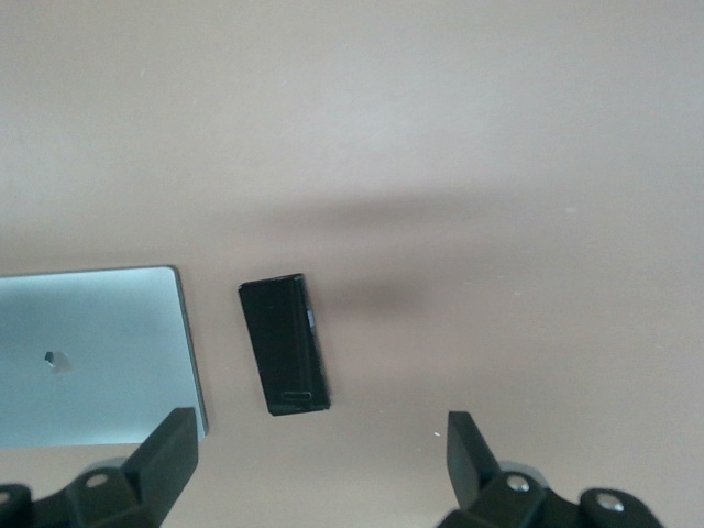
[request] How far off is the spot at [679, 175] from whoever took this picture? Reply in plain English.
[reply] The depth of the spot at [679, 175] is 0.409 m.
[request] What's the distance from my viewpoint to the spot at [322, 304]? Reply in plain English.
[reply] The spot at [322, 304] lies at roughly 0.460 m from the camera.
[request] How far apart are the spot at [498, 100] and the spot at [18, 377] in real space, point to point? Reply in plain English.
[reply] The segment joining the spot at [498, 100] and the spot at [18, 377] has a length of 0.608 m.
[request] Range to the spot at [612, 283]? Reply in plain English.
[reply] The spot at [612, 283] has a depth from the camera of 0.437 m.
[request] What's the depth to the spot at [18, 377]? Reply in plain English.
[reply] The depth of the spot at [18, 377] is 0.490 m.
